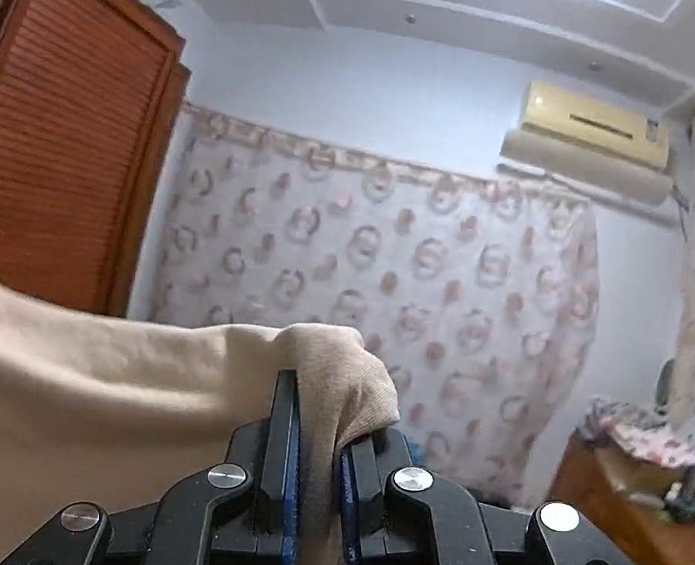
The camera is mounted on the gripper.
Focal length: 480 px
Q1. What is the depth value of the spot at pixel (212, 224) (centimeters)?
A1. I'd say 245.7 centimeters.

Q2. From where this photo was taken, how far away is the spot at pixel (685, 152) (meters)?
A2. Around 1.943 meters.

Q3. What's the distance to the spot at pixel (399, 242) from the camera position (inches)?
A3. Around 91.3 inches.

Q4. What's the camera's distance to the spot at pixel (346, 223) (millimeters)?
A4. The camera is 2356 millimeters from the spot at pixel (346, 223).

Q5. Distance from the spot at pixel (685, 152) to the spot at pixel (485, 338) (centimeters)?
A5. roughly 144.9 centimeters

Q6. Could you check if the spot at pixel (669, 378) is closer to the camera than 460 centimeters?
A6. yes

